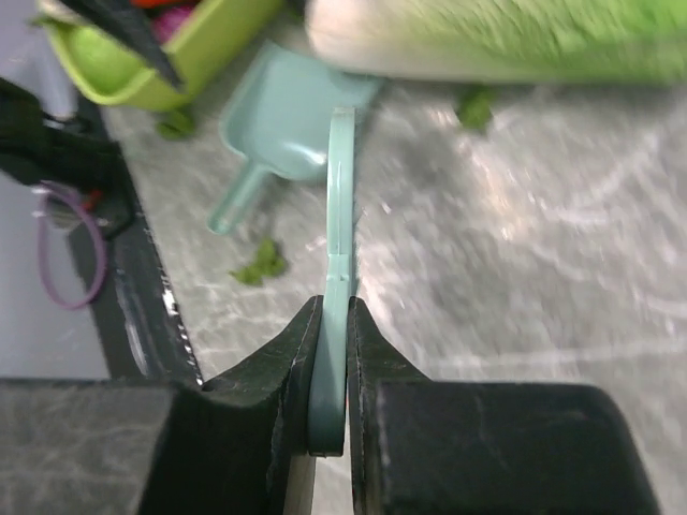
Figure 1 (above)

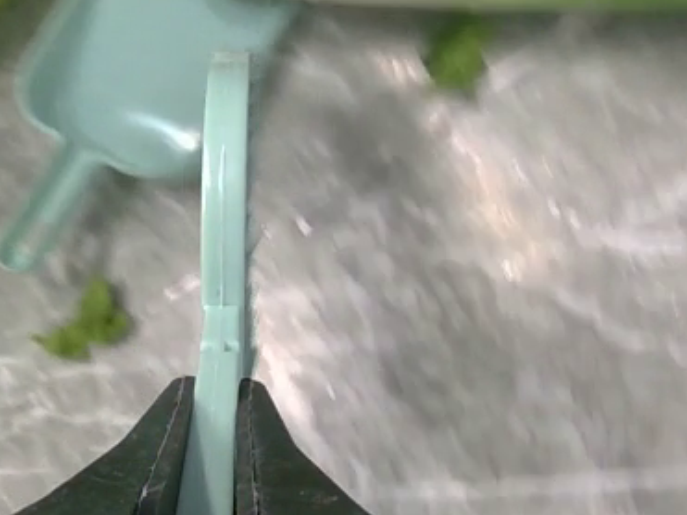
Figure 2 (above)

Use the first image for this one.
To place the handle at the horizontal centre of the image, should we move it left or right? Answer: right
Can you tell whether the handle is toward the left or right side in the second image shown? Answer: left
